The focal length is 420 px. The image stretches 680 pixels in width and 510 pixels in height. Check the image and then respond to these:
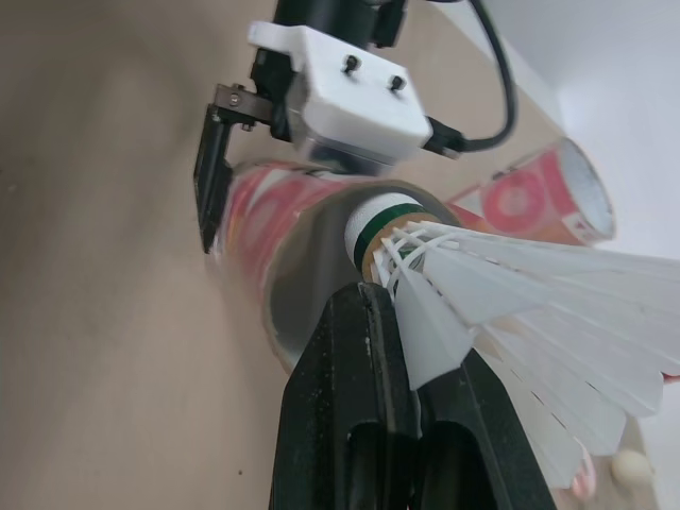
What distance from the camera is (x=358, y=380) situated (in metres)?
0.062

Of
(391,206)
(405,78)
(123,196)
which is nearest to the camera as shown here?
(391,206)

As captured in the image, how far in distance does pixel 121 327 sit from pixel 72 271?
0.113 feet

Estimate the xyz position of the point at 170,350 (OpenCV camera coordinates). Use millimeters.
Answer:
(-86, 47, 211)

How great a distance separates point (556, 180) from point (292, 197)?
18.8 cm

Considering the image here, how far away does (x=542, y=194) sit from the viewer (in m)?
0.251

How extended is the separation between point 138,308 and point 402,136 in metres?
0.154

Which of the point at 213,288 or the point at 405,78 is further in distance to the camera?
the point at 213,288

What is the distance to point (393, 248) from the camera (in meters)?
0.095

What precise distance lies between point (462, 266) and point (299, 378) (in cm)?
3.7

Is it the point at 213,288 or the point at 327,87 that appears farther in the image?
the point at 213,288

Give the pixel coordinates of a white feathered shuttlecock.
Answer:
(510, 308)

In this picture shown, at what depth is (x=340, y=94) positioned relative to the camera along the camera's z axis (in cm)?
13.4

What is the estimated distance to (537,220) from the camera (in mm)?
256

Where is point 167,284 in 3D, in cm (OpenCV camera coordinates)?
(-9.2, 1.4, 22.0)

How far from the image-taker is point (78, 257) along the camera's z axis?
197mm

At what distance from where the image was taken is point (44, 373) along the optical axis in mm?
174

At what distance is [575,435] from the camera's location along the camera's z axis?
8.8 cm
